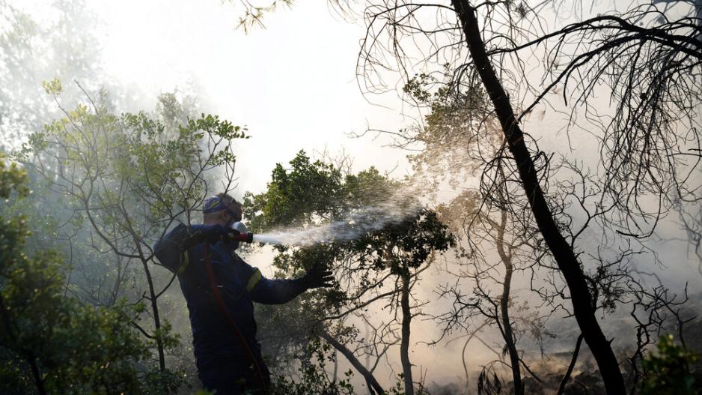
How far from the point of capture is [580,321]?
3.67 metres

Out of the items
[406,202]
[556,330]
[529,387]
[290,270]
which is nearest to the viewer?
[406,202]

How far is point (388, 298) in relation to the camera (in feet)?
25.4

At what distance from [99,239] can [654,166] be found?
20.2m

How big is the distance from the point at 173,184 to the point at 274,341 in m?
9.76

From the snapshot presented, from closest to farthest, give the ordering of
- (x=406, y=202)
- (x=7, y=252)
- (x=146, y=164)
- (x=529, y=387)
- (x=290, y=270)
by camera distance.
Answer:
(x=7, y=252), (x=146, y=164), (x=406, y=202), (x=290, y=270), (x=529, y=387)

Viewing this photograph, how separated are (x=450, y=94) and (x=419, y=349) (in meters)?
20.9

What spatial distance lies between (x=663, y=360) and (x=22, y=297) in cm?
305

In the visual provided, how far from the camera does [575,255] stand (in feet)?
12.5

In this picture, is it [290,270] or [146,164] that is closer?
[146,164]

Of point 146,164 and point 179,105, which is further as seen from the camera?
point 179,105

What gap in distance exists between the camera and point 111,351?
2.78 m

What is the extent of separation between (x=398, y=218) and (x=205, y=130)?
2790mm

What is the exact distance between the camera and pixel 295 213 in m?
6.62

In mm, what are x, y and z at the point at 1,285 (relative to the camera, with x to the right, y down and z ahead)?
(-7406, 1854, 9430)

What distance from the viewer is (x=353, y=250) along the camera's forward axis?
620cm

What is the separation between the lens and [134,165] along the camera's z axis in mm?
6578

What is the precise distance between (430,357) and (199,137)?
18565mm

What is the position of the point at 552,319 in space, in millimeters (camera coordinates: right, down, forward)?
(10173, 6153, 22469)

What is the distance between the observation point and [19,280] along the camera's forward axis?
2.40 meters

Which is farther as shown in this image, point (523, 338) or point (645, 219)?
point (523, 338)

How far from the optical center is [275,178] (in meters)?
6.57

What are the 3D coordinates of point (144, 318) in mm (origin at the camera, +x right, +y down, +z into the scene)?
(-10089, 5932, 21797)
